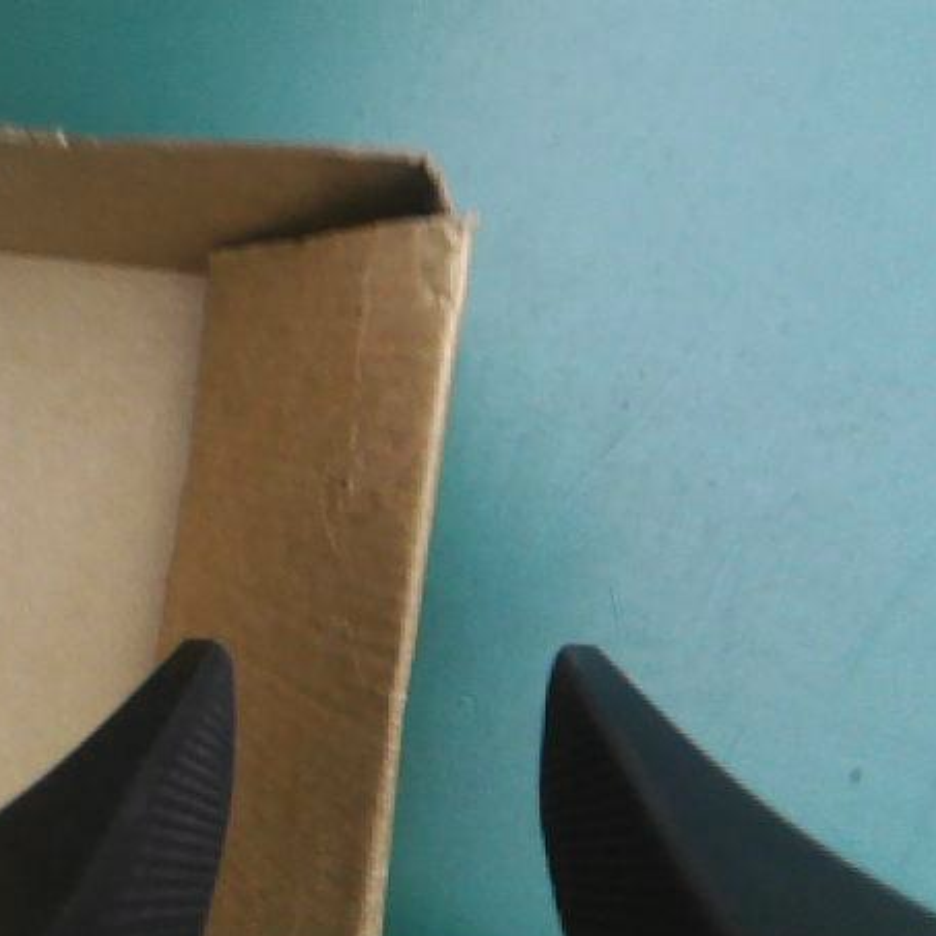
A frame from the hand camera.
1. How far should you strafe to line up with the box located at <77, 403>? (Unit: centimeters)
About 8.3 cm to the left, I think.
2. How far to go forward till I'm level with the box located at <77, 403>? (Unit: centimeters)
The box located at <77, 403> is 16.0 cm ahead.
